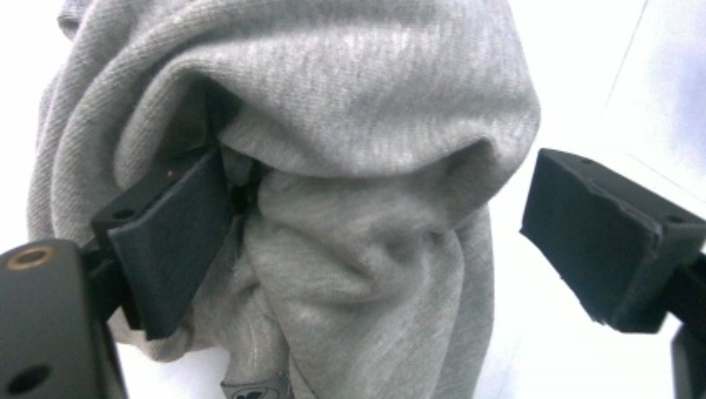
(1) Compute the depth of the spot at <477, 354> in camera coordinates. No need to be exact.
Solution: Approximately 14 cm
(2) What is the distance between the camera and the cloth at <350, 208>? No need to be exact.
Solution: Approximately 9 cm
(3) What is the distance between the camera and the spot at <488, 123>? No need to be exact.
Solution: Approximately 8 cm
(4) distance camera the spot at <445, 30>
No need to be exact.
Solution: Approximately 7 cm
